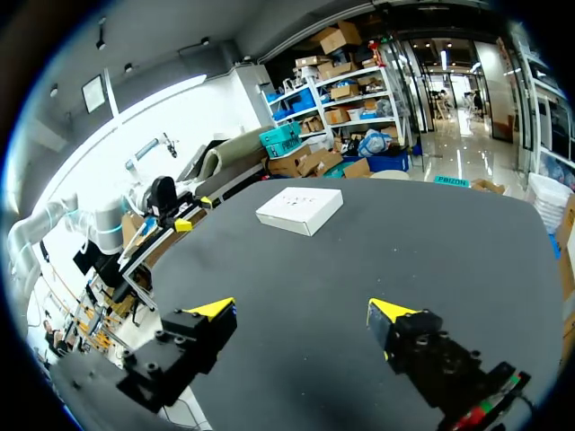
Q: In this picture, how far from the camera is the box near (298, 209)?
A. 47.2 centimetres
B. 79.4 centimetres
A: A. 47.2 centimetres
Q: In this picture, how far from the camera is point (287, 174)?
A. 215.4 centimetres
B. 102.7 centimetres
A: A. 215.4 centimetres
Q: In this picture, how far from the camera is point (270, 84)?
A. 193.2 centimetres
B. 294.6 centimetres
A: B. 294.6 centimetres
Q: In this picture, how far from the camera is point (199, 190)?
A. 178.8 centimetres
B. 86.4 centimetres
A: A. 178.8 centimetres
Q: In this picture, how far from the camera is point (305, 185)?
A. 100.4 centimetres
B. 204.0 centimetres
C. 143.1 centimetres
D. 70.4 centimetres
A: D. 70.4 centimetres
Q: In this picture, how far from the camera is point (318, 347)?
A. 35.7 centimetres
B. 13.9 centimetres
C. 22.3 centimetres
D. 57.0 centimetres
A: C. 22.3 centimetres
